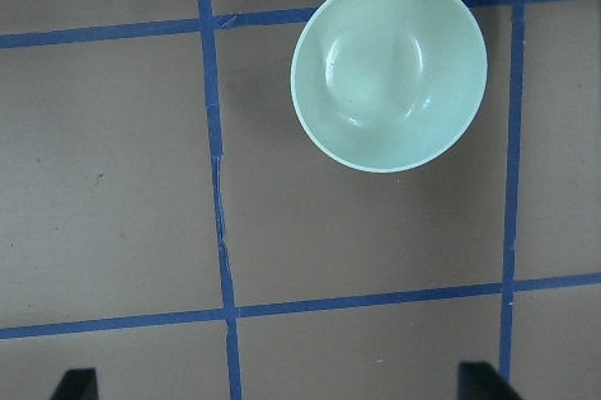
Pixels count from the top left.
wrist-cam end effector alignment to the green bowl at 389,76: 110 mm to the right, 92 mm up
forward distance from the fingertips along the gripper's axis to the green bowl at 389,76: 308 mm
